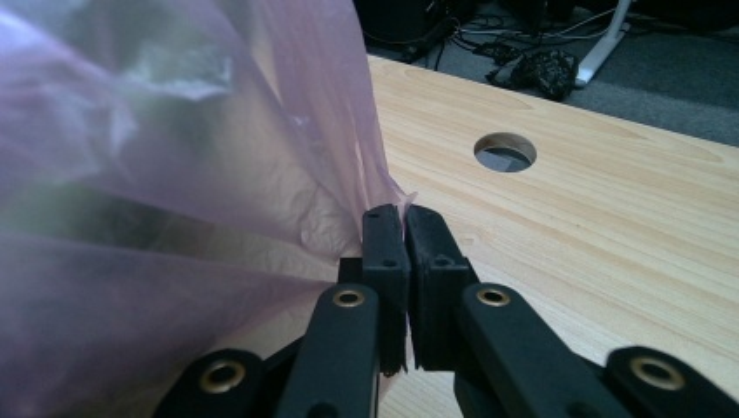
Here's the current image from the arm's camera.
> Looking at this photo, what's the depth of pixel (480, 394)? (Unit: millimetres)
Approximately 66mm
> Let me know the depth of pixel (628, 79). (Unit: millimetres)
Approximately 1378mm
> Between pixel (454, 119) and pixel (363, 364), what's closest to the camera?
Pixel (363, 364)
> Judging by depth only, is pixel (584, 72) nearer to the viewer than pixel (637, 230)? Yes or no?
No
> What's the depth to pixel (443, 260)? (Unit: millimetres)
Approximately 82mm
